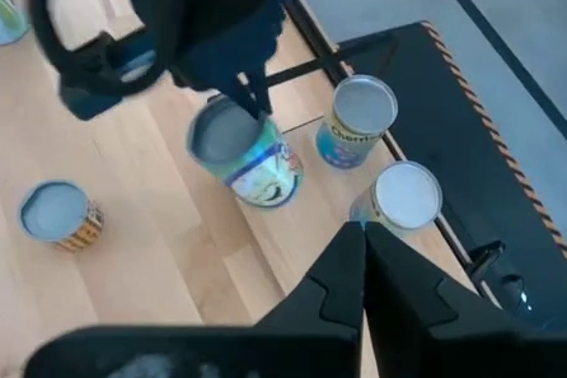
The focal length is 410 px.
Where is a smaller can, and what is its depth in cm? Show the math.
Pixel: (60, 215)
Edge pixels: (51, 242), (74, 183)
Size in the image = √((74 - 51)² + (242 - 183)²) = 63 px
Actual size ≈ 6.3 cm
Depth = focal length × actual size / size in the image = 410 × 6.3 / 63 = 41.0 cm
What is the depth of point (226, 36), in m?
0.20
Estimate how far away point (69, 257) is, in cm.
44.9
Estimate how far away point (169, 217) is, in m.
0.49
